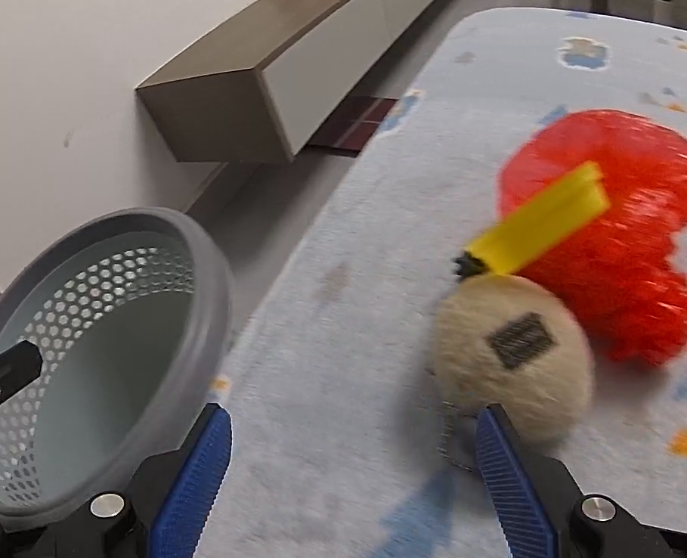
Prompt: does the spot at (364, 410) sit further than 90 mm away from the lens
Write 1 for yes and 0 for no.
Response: 1

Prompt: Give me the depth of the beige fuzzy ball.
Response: 164 mm

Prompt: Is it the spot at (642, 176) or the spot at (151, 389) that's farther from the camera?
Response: the spot at (151, 389)

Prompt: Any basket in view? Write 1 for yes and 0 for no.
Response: 1

